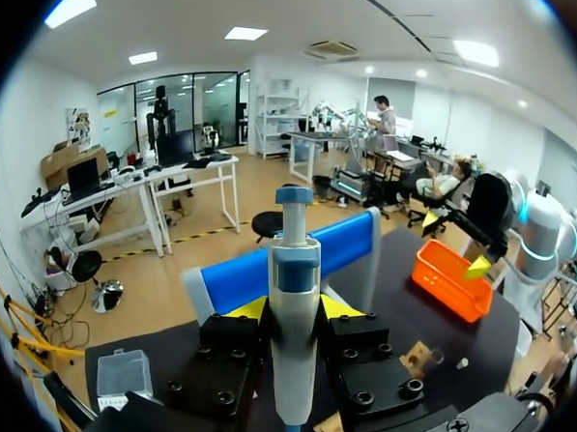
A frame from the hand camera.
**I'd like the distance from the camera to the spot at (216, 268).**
Approximately 20 cm.

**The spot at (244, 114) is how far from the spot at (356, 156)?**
Roughly 384 cm in a straight line.

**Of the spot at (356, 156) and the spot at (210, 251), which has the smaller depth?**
The spot at (210, 251), it seems.

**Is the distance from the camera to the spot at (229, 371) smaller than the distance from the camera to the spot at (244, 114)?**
Yes

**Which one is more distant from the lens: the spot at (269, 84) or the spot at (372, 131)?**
The spot at (269, 84) is further away.

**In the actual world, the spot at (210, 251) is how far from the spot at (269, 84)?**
Close to 400 cm.

